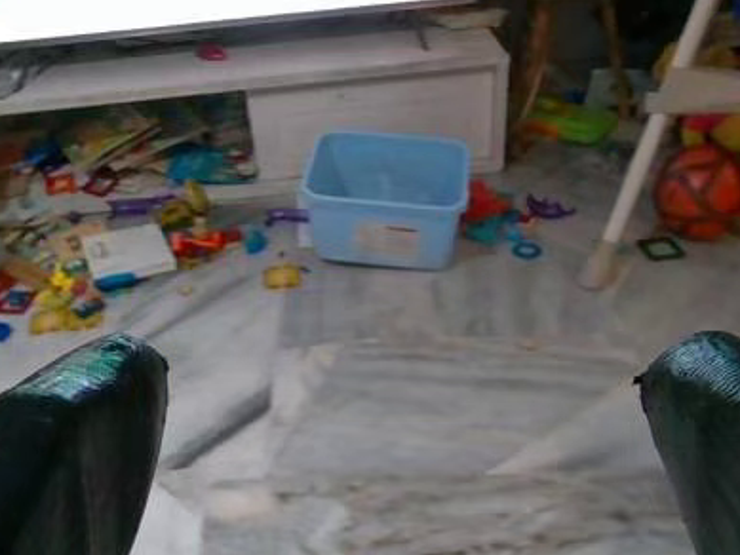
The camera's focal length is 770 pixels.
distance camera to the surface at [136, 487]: 4 inches
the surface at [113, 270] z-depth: 60 inches
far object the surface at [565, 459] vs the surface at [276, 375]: The surface at [276, 375]
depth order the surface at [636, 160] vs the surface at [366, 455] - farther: The surface at [636, 160]
